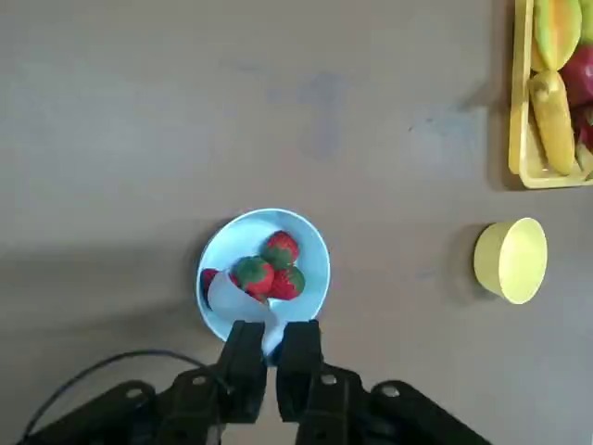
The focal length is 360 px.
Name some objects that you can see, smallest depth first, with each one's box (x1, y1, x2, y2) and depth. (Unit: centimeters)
red strawberry: [200, 268, 219, 297], 29.5 cm
red strawberry: [231, 256, 274, 296], 29.8 cm
red strawberry: [262, 231, 299, 270], 31.2 cm
red strawberry: [269, 266, 305, 300], 31.8 cm
light blue bowl: [196, 209, 330, 340], 32.2 cm
yellow cup: [473, 218, 548, 304], 51.9 cm
yellow tray: [509, 0, 593, 188], 54.2 cm

